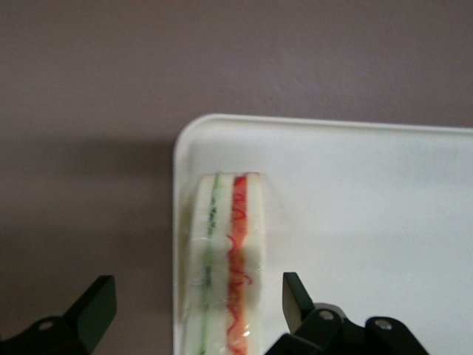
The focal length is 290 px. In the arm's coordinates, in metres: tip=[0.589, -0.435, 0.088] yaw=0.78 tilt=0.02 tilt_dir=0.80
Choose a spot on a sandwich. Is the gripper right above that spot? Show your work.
Sandwich: at (225, 251)
Going straight down, the gripper lands at: (218, 260)
Error right in the image ≈ 0.006 m
Error up in the image ≈ 0.004 m
Image right, in the arm's axes = (cos(yaw), sin(yaw)) = (cos(0.78), sin(0.78)) = (0.711, 0.703)
Image up, in the arm's axes = (-sin(yaw), cos(yaw)) = (-0.703, 0.711)
Move = error right × image right + error up × image up = 0.006 × (0.711, 0.703) + 0.004 × (-0.703, 0.711) = (0.001, 0.007) m
New position = tip + move = (0.589, -0.435) + (0.001, 0.007) = (0.590, -0.428) m
Distance to move = √(0.001² + 0.007²) = 0.007 m
Lined up (within 0.02 m)? 0.007 < 0.02, so yes
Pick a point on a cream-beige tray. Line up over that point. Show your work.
Cream-beige tray: at (369, 207)
Going straight down, the gripper lands at: (218, 260)
Error right in the image ≈ 0.128 m
Error up in the image ≈ 0.014 m
Image right, in the arm's axes = (cos(yaw), sin(yaw)) = (cos(0.78), sin(0.78)) = (0.711, 0.703)
Image up, in the arm's axes = (-sin(yaw), cos(yaw)) = (-0.703, 0.711)
Move = error right × image right + error up × image up = 0.128 × (0.711, 0.703) + 0.014 × (-0.703, 0.711) = (0.081, 0.100) m
New position = tip + move = (0.589, -0.435) + (0.081, 0.100) = (0.670, -0.335) m
Distance to move = √(0.081² + 0.100²) = 0.129 m
Already lined up (within 0.02 m)? 0.129 ≥ 0.02, so no
